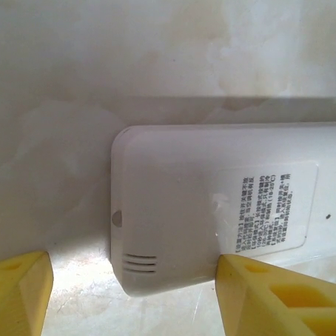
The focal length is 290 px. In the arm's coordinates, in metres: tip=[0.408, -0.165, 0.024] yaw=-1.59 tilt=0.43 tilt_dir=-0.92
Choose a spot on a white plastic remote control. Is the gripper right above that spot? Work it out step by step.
White plastic remote control: pixel (232, 203)
Going straight down, the gripper lands at: (133, 266)
Offset right in the picture ≈ 0.029 m
Offset up in the picture ≈ 0.022 m
Picture right, in the arm's axes = (cos(yaw), sin(yaw)) = (cos(-1.59), sin(-1.59)) = (-0.019, -1.000)
Picture up, in the arm's axes = (-sin(yaw), cos(yaw)) = (1.000, -0.019)
Move = offset right · picture right + offset up · picture up = 0.029 · (-0.019, -1.000) + 0.022 · (1.000, -0.019) = (0.021, -0.029) m
Target = tip + move = (0.408, -0.165) + (0.021, -0.029) = (0.429, -0.194) m
Length of the move = √(0.021² + (-0.029)²) = 0.036 m
Lined up (within 0.02 m)? 0.036 ≥ 0.02, so no
